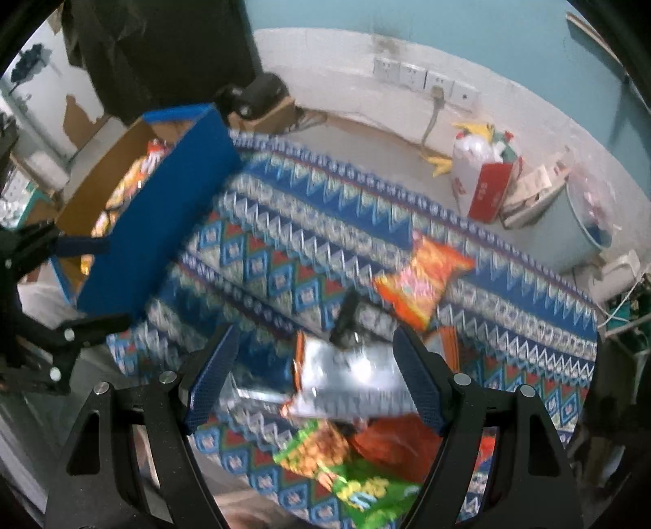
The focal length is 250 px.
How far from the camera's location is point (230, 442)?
0.20 m

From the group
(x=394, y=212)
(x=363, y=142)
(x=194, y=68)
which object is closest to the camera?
(x=394, y=212)

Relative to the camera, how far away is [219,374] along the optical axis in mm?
89

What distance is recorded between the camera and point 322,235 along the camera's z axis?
1.001 feet

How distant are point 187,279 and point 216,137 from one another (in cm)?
19.7

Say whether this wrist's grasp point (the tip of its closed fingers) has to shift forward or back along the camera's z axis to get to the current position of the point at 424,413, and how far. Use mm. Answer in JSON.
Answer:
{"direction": "back", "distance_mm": 58}

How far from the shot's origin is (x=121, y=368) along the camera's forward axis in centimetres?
24.0

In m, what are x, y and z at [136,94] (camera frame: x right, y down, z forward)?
(-0.582, -0.550, 0.517)

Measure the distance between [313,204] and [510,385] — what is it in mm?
343

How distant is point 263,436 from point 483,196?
0.72 metres

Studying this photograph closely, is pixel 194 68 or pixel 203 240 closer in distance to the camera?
pixel 203 240

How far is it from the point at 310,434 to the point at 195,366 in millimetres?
178

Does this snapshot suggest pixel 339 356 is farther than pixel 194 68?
No

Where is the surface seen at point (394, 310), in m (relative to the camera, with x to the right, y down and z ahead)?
(0.082, 0.049, 0.249)

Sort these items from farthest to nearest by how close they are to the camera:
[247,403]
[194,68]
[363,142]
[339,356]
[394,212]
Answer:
1. [363,142]
2. [194,68]
3. [394,212]
4. [247,403]
5. [339,356]

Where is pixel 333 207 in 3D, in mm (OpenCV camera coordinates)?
(23, -71, 314)

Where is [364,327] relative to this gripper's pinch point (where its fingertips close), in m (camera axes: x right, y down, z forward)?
(0.048, 0.027, 0.111)

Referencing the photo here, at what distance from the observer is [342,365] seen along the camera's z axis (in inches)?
7.42

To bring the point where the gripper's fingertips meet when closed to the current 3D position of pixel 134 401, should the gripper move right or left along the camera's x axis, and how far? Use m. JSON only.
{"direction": "left", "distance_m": 0.062}

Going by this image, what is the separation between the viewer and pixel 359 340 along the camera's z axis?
234 millimetres

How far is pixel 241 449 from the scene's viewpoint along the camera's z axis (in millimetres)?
200

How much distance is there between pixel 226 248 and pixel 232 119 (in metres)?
0.81

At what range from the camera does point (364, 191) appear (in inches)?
12.14

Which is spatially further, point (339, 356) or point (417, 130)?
point (417, 130)

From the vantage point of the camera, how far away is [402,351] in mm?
102

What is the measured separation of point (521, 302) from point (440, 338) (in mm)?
149

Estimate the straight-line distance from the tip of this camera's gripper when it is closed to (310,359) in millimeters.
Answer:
86
